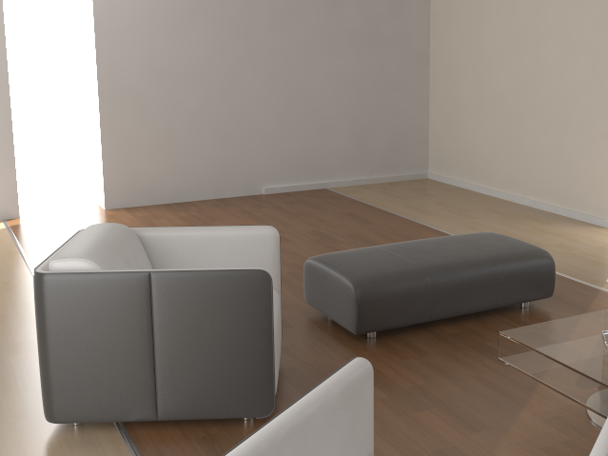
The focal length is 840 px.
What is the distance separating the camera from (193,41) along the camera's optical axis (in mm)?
7656

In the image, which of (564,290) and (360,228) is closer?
(564,290)

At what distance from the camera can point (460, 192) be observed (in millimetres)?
8155

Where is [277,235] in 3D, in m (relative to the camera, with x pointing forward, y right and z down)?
(3.97, -0.12, 0.03)

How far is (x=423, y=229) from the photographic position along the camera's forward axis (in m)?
6.67

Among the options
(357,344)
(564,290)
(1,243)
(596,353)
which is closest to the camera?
(596,353)

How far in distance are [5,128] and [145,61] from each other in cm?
129

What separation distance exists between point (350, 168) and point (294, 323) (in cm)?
415

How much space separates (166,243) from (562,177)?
166 inches

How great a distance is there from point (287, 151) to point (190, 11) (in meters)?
1.61

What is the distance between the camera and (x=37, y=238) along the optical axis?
6.64 metres

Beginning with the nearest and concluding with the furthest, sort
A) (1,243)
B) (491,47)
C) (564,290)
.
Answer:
1. (564,290)
2. (1,243)
3. (491,47)

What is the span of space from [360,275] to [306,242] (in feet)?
6.83

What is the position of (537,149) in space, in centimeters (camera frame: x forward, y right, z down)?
(731, 206, -69)

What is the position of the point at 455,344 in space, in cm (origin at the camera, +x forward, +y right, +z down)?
(425, 77, 59)

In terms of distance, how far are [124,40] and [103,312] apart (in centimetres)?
461

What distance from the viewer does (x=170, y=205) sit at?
25.6 ft

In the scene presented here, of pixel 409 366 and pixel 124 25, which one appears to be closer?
pixel 409 366

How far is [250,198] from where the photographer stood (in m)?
8.04

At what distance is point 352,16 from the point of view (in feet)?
27.1

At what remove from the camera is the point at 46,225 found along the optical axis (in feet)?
23.3

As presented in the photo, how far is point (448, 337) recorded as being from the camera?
171 inches

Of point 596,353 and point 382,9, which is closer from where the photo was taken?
point 596,353
